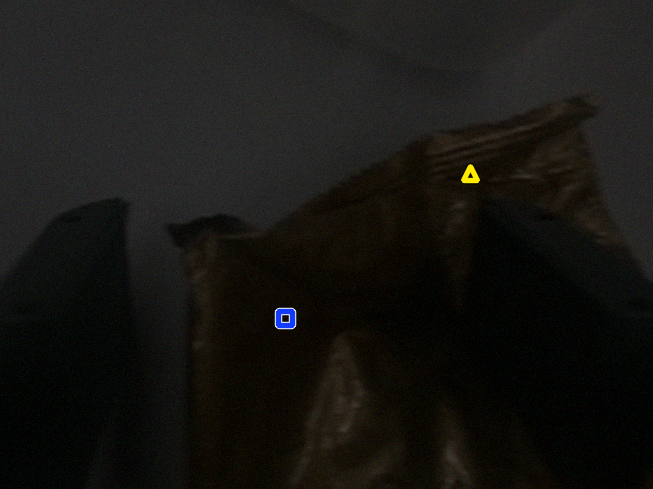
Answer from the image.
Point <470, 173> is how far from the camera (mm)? About 101 mm.
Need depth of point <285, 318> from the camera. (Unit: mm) Approximately 84 mm.
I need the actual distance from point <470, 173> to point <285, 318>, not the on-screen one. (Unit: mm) Looks like 37 mm.
